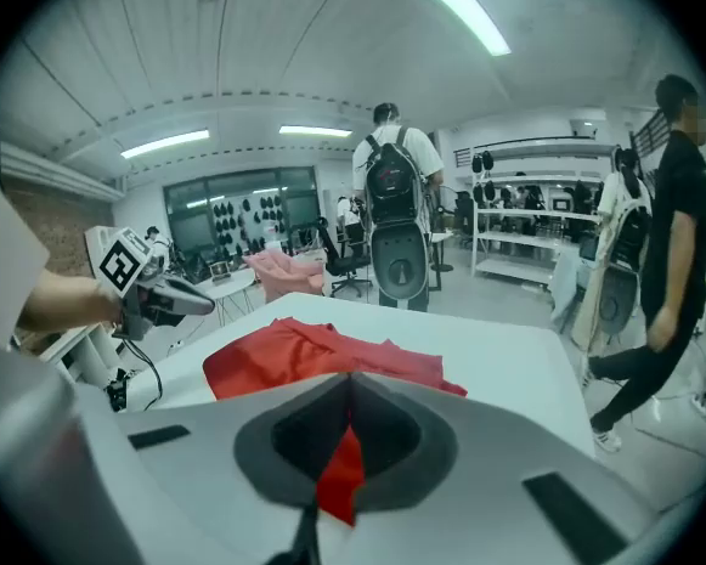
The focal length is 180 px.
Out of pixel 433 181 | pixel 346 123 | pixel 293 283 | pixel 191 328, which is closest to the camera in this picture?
pixel 433 181

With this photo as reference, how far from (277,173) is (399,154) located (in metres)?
4.167

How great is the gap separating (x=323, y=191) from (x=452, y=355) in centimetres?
458.0

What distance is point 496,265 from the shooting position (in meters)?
2.447

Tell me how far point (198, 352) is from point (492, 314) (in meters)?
2.256

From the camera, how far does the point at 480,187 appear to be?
205.0cm

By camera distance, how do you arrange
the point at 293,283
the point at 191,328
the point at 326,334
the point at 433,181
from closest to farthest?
the point at 326,334, the point at 433,181, the point at 293,283, the point at 191,328

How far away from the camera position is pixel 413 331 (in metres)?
0.384

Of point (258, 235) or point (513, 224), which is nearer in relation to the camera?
point (513, 224)

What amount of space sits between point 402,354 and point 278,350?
0.689 ft

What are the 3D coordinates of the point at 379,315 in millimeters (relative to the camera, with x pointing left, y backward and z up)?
(-69, -466, -85)

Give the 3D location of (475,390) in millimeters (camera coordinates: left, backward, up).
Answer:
(-180, -216, -158)

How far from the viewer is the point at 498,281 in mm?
2298

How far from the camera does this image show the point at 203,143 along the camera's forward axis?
2.219 m

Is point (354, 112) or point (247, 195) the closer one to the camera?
point (354, 112)

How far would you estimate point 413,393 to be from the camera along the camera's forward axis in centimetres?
8.0

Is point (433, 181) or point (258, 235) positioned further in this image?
point (258, 235)

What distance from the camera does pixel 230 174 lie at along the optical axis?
10.785 ft

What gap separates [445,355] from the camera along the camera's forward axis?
299 millimetres

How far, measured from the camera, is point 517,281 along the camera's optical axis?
2.178m

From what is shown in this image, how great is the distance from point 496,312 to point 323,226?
2249 millimetres

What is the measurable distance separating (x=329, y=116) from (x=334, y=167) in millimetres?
2063

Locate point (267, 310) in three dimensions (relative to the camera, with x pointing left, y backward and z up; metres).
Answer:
(0.287, -0.580, -0.094)
